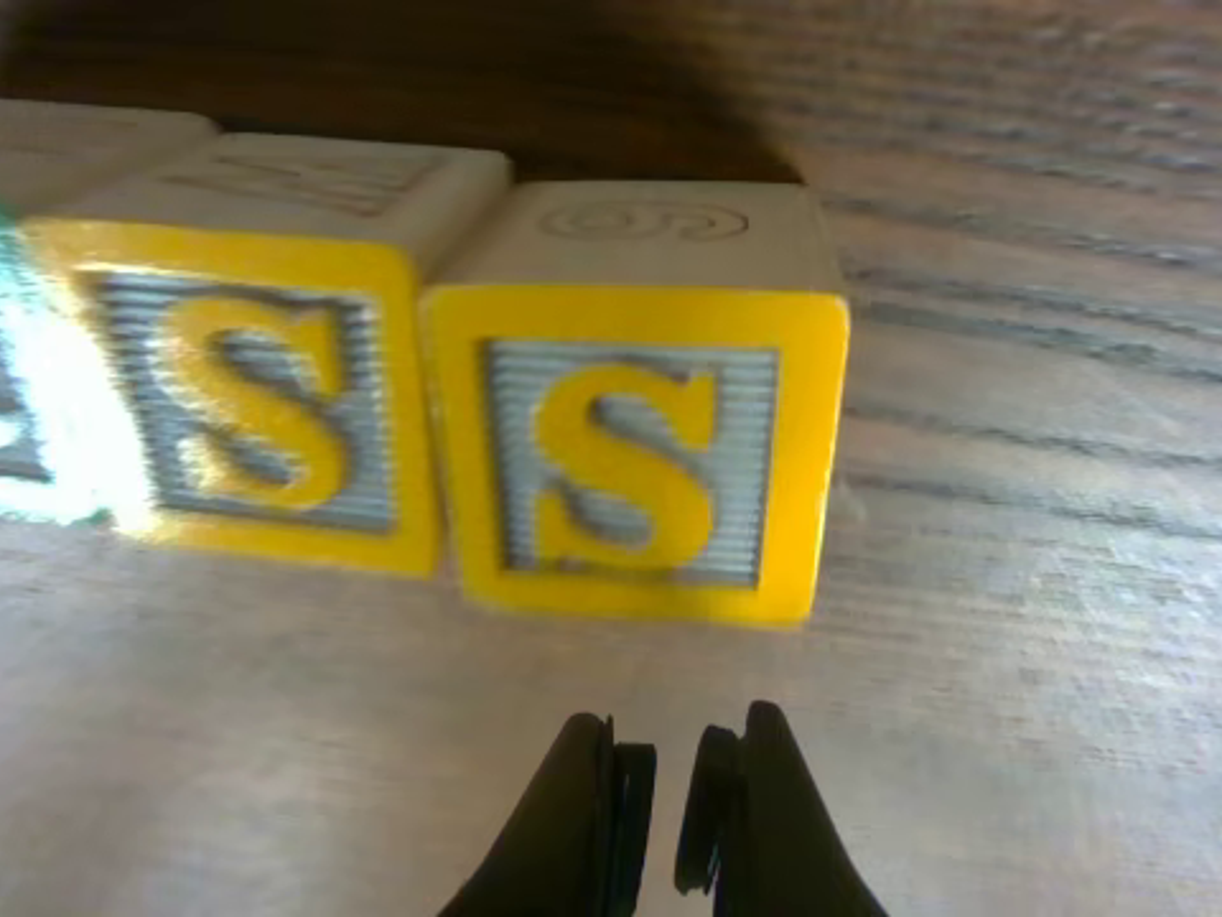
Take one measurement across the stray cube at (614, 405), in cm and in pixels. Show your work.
Real span ≈ 3.0 cm
Edge pixels: (441, 405), (838, 405)
Span in pixels = 838 - 441 = 397 px
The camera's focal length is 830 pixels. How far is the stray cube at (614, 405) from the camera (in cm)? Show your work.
Distance from the camera = focal length × real span / span in pixels = 830 × 3.0 / 397 = 6.3 cm
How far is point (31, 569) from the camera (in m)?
0.123
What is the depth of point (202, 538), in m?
0.074
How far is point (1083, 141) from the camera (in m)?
0.076
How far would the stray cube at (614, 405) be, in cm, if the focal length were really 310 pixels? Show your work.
Distance from the camera = focal length × real span / span in pixels = 310 × 3.0 / 397 = 2.3 cm
